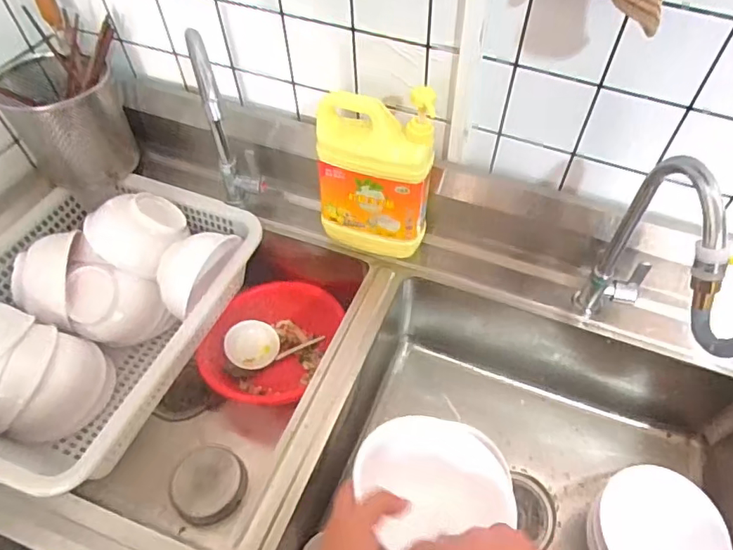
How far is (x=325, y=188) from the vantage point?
71.8 centimetres

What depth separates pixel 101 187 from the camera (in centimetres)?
88.1

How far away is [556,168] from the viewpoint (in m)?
0.698

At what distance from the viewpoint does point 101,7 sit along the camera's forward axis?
85.9 centimetres

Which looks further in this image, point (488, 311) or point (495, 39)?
point (488, 311)

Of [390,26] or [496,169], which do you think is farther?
[496,169]

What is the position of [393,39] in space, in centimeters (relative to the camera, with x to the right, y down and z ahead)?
(3.6, -29.8, 66.1)

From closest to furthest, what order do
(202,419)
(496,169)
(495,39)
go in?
(495,39)
(496,169)
(202,419)

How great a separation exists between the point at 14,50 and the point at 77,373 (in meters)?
0.498

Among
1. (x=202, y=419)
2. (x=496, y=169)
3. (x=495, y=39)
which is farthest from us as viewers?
(x=202, y=419)

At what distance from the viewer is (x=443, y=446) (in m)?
0.521

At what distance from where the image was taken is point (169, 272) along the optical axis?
30.17 inches

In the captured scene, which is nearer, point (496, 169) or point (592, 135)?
point (592, 135)

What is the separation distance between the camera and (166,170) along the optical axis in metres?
0.935

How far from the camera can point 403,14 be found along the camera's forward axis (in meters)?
0.626

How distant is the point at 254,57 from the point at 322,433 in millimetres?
541

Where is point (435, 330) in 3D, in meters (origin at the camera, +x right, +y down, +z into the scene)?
(0.112, 0.090, 0.831)

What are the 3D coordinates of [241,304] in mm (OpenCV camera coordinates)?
(-205, 48, 887)

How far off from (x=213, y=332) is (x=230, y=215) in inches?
7.37

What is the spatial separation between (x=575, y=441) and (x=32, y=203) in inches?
35.83

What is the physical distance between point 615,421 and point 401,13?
0.674m

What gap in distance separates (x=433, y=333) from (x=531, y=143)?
334 mm

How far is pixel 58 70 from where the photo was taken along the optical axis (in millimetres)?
892
